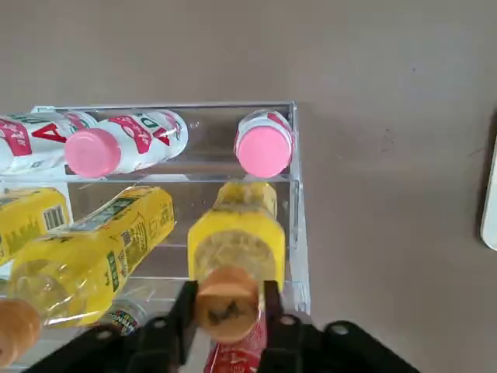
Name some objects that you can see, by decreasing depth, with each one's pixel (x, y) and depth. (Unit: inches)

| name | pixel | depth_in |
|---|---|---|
| white plastic object | [29, 142] | 12.0 |
| white plastic object | [123, 144] | 10.2 |
| white bottle pink cap | [95, 152] | 9.4 |
| white bottle pink cap | [264, 141] | 9.0 |
| red bottle | [243, 356] | 7.4 |

